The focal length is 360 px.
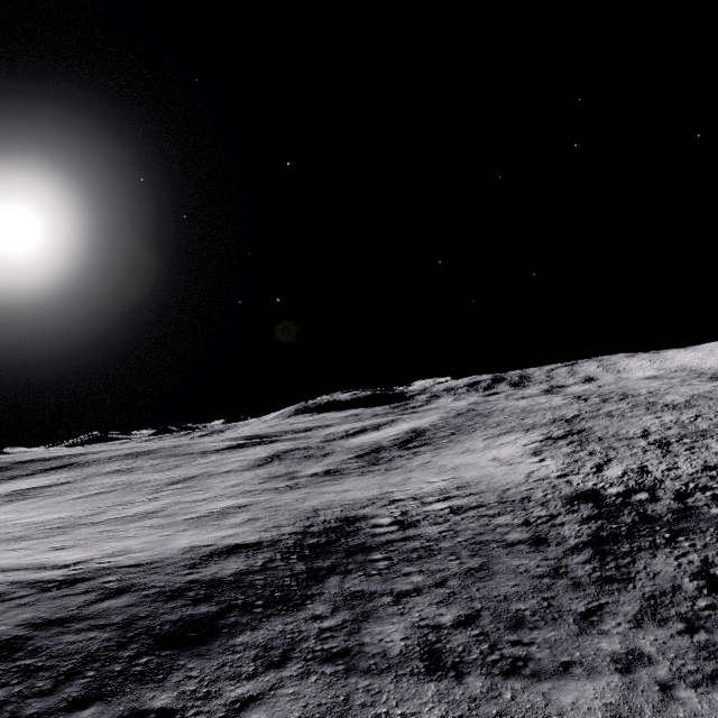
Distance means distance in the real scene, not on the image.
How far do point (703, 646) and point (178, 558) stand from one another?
1707cm

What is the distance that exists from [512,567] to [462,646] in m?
4.81

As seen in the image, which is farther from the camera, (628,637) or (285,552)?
(285,552)

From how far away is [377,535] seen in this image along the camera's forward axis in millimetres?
16531

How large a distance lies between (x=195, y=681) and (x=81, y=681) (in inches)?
96.3

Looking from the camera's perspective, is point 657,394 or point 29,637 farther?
point 657,394

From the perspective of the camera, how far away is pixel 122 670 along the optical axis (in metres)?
8.24

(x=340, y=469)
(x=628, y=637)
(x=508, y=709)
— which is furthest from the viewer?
(x=340, y=469)

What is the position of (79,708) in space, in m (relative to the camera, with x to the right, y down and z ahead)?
(-5.57, 6.95, 7.14)

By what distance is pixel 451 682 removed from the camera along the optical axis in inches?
309

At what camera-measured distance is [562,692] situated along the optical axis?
746cm

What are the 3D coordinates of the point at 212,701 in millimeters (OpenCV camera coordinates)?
(-3022, 7074, 7410)

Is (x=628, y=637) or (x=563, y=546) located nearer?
(x=628, y=637)

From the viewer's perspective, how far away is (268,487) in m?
28.9

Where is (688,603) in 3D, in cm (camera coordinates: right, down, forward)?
(926, 686, 1009)

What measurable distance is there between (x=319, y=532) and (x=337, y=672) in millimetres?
9478

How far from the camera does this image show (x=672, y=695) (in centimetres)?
730

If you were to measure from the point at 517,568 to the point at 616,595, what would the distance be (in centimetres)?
287

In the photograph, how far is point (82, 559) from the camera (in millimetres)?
15102

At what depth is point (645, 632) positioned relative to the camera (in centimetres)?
913

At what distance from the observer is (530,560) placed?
13.2m

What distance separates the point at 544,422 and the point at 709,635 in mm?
38652

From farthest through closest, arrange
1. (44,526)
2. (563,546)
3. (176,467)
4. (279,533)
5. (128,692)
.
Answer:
(176,467), (44,526), (279,533), (563,546), (128,692)
